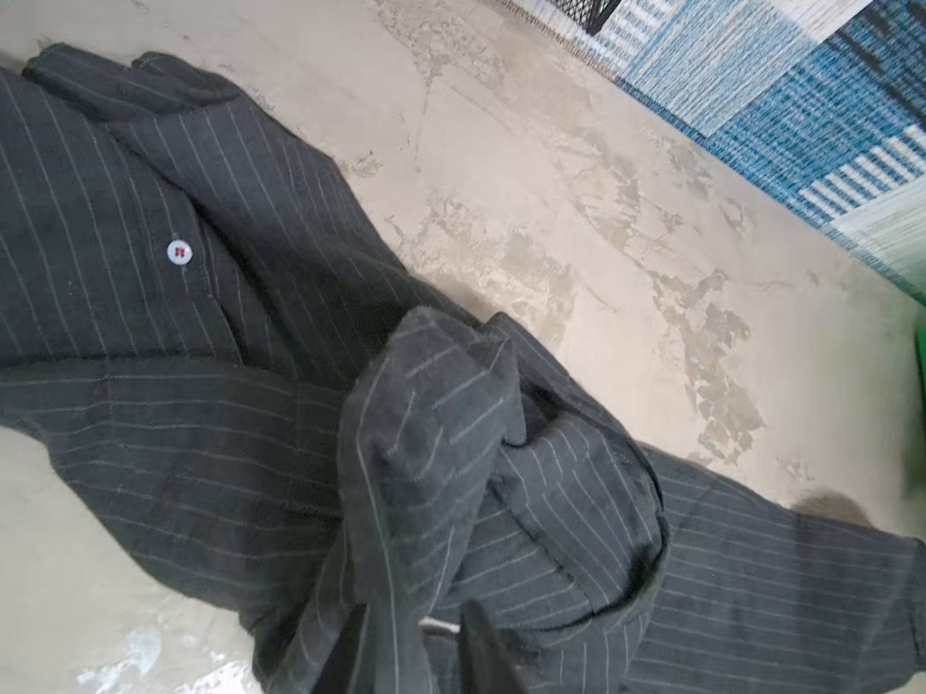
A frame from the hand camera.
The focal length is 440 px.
- Lateral shift needed to align the end effector with the pale button seen at (180, 250) in centimeters? Just the number. Use signs: + is left.
= 12.2
- Depth of the pale button seen at (180, 250) from the viewer in centimeters? Just the number.
= 23.0
